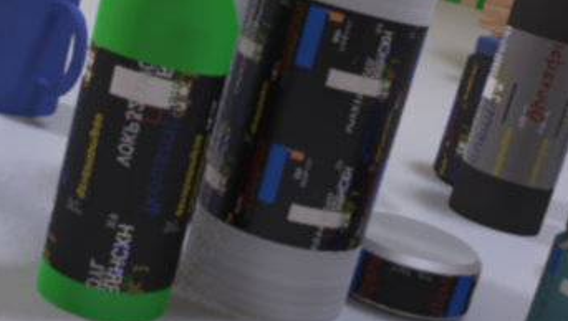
From the camera's viewpoint, the closer of the bottle located at (x=547, y=60) and the can located at (x=414, y=270) is the can.
Point (x=191, y=143) sits four hundred forty-one millimetres from the camera.
Seen from the camera, the mug located at (x=12, y=35) lies at a depth of seven hundred sixteen millimetres.
